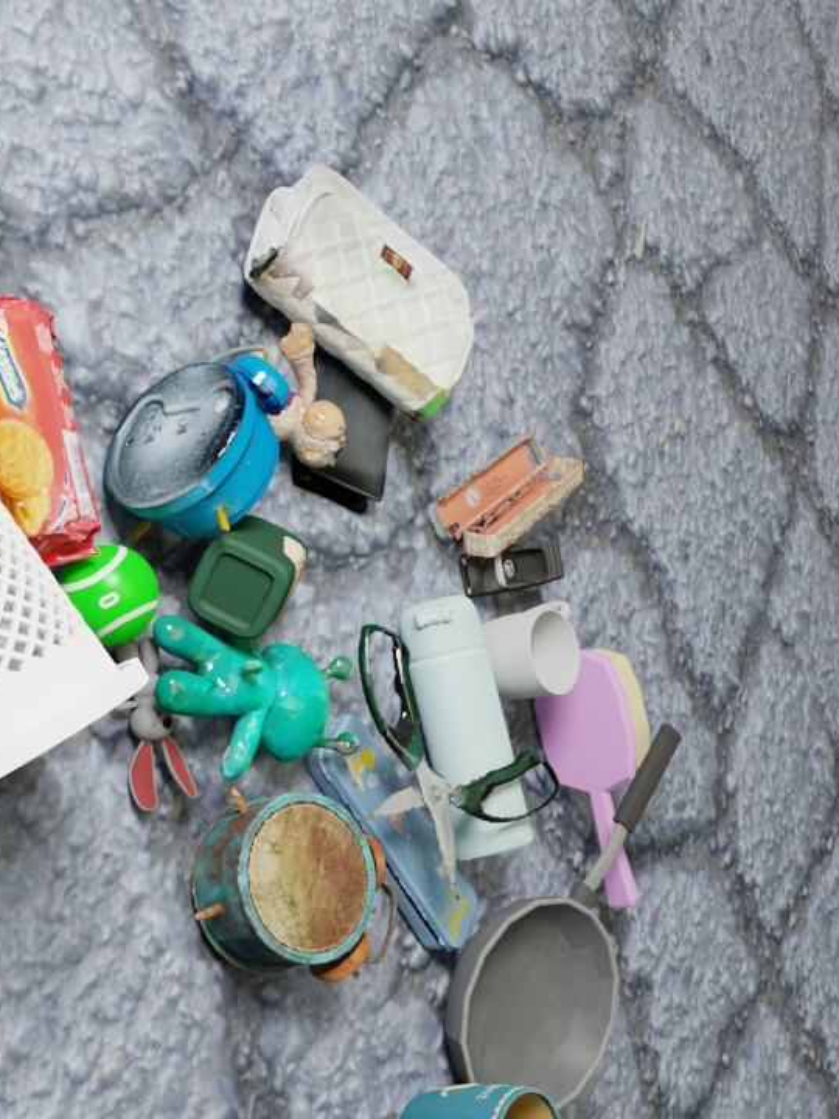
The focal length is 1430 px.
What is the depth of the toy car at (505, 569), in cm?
123.9
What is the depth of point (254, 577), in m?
0.970
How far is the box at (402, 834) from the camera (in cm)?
110.2
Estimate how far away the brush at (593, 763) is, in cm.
126.1
